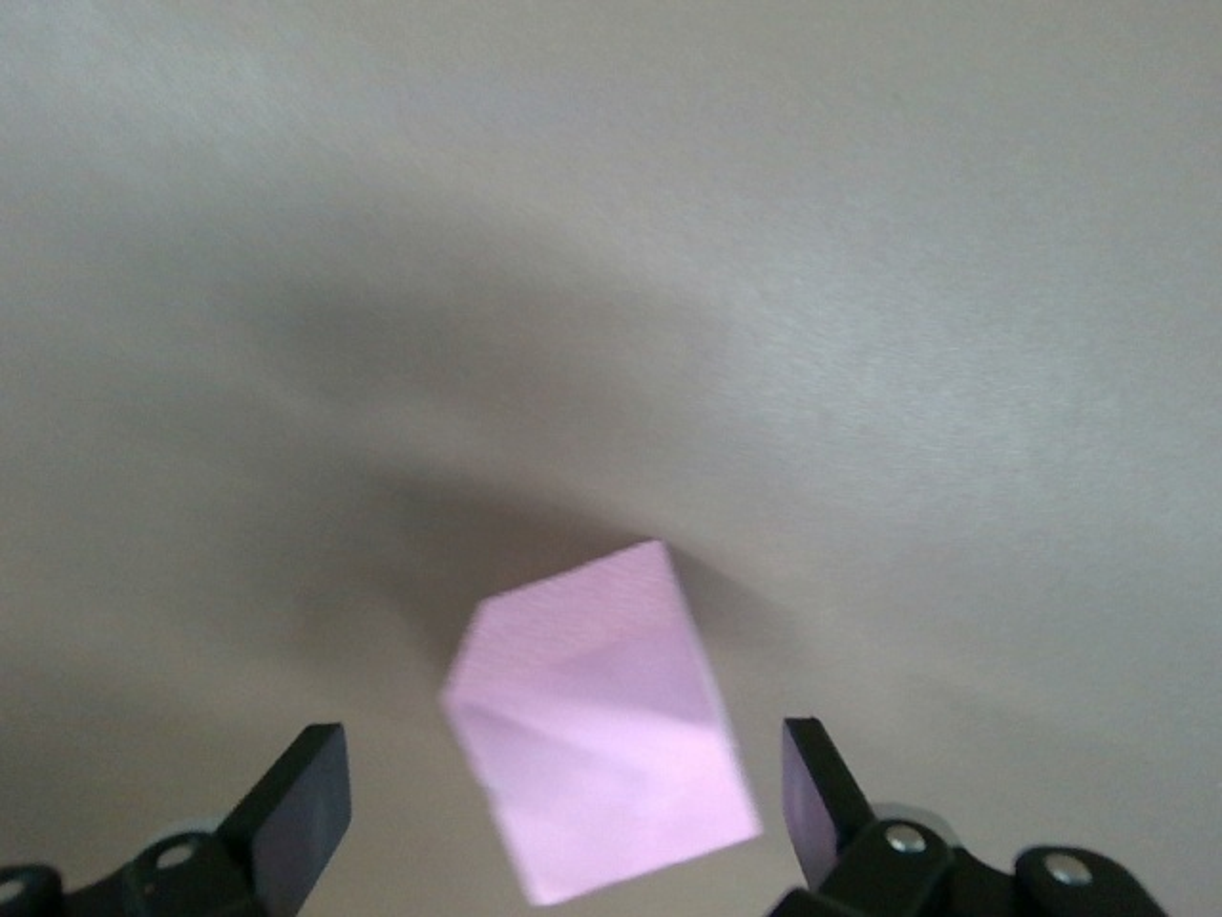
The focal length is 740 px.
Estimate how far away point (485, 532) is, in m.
0.226
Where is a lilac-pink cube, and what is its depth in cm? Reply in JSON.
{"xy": [579, 698], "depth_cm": 17.1}
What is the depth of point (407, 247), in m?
0.210
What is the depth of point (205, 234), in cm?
21.1
